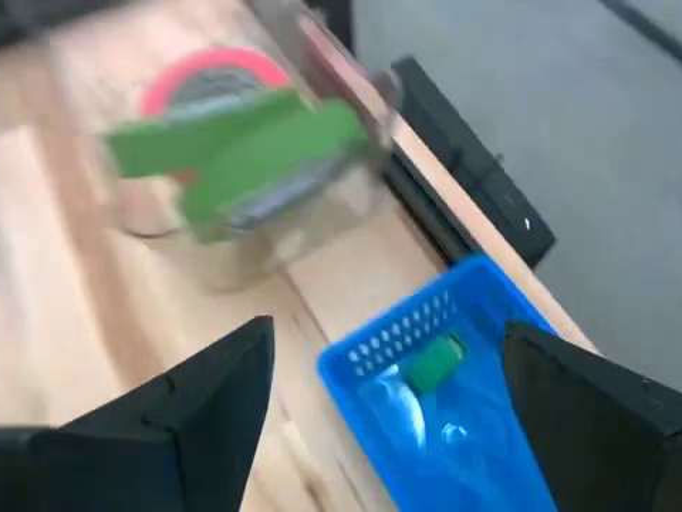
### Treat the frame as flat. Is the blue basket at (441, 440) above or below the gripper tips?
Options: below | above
below

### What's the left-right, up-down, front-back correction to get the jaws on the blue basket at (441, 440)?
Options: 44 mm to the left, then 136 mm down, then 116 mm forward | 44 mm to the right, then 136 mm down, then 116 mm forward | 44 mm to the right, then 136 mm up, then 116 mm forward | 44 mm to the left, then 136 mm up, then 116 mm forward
44 mm to the right, then 136 mm down, then 116 mm forward

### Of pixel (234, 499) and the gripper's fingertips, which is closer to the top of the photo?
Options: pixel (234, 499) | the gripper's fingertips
the gripper's fingertips

